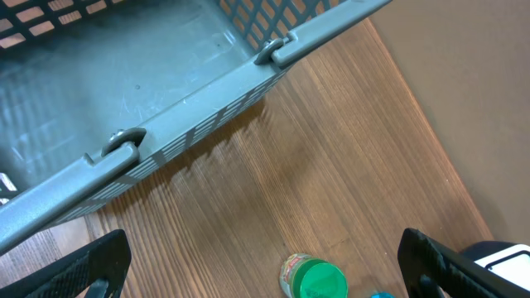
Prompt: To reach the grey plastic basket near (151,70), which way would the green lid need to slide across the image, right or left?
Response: Left.

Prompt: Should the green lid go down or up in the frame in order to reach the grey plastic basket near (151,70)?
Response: Up.

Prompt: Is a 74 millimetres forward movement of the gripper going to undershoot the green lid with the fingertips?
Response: Yes.

